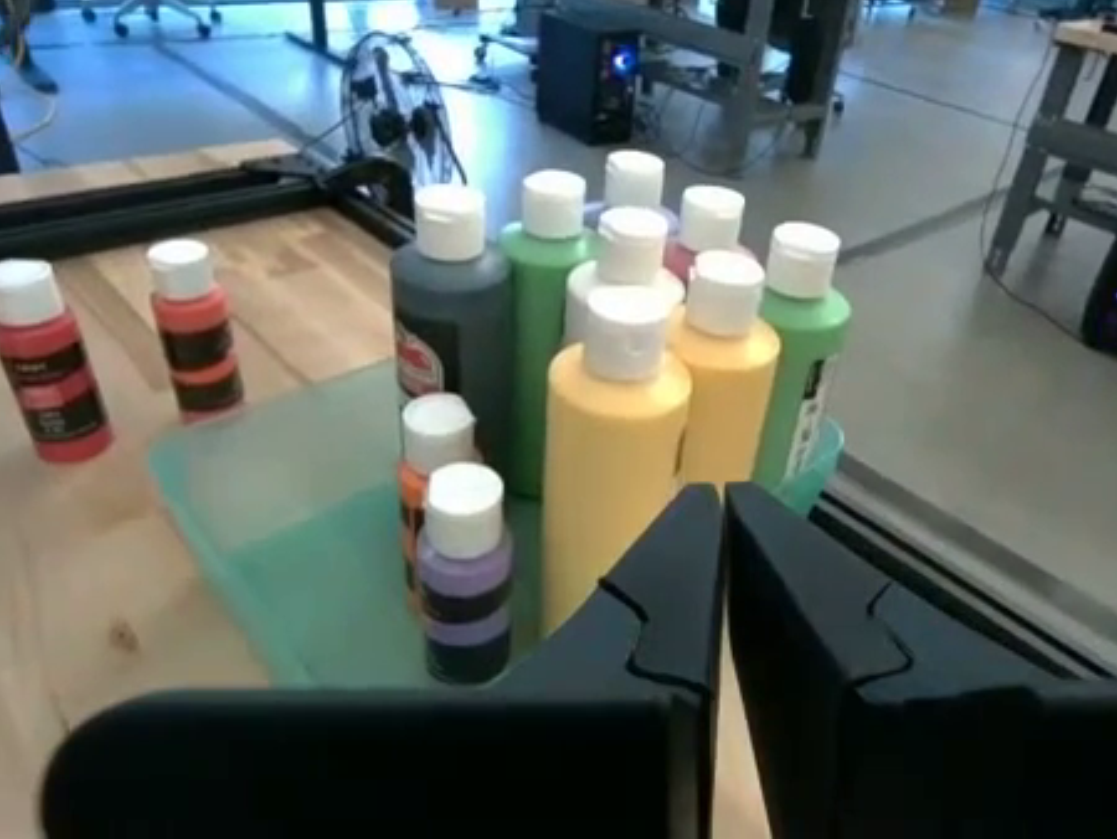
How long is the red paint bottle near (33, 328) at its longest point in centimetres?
about 10.3 centimeters
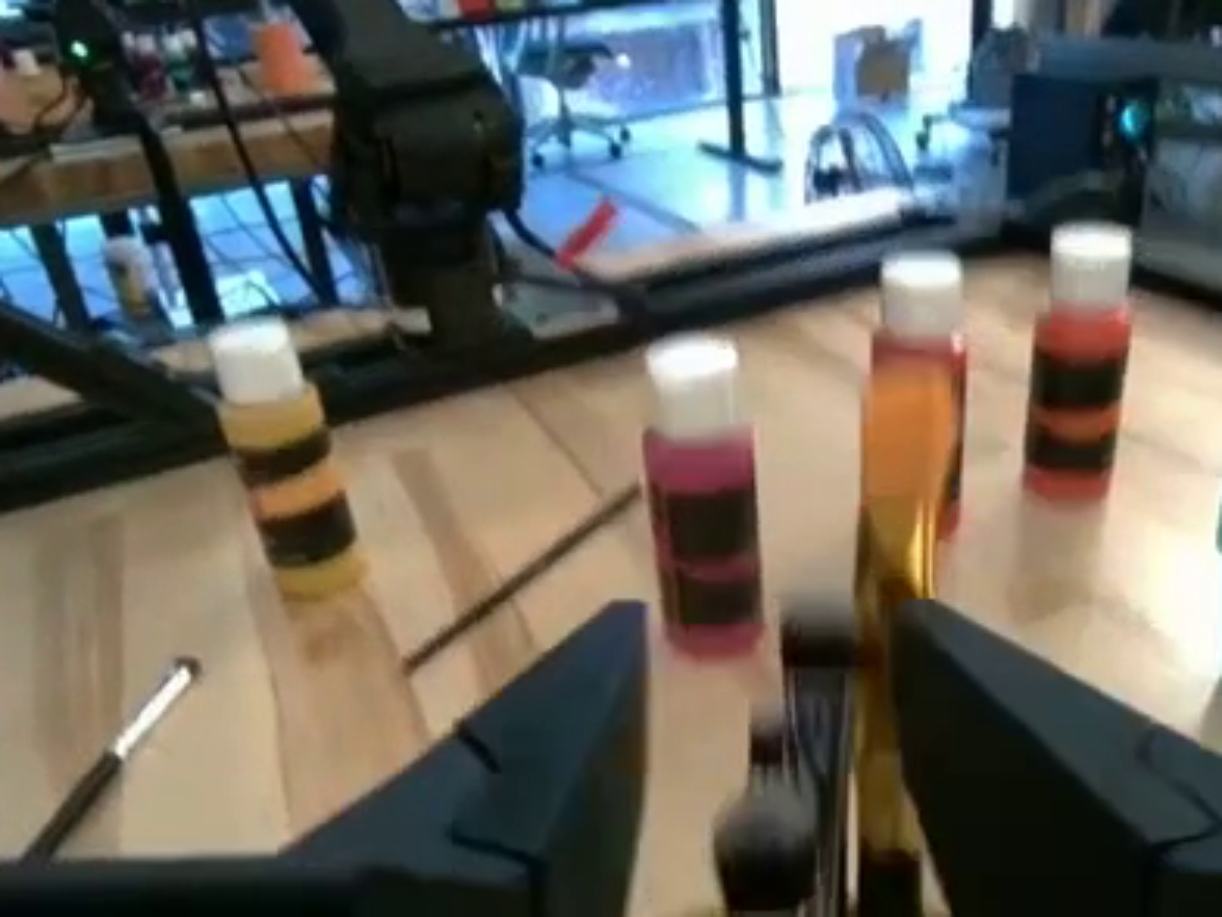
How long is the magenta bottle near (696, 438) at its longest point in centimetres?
about 10.2 centimeters
